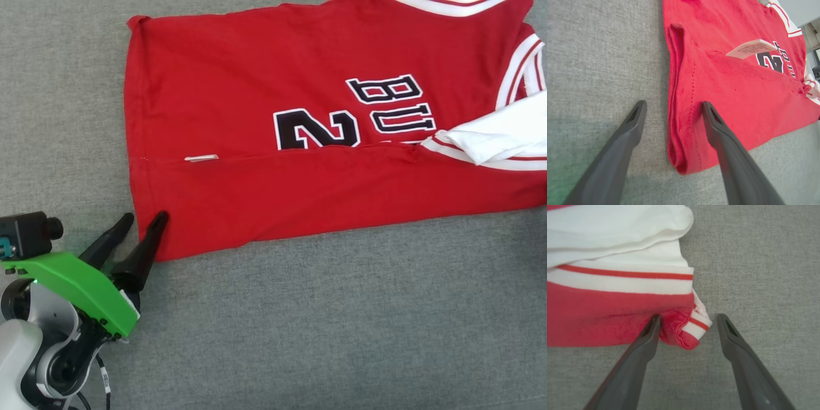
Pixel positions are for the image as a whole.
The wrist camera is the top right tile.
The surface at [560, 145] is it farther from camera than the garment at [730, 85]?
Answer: no
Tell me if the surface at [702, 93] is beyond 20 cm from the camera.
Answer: no
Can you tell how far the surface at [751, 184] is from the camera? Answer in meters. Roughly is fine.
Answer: 0.06
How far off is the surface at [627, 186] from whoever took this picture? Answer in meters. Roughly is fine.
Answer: 0.08
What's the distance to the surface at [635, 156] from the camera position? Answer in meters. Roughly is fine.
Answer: 0.08
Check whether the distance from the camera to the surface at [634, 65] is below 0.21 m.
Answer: yes
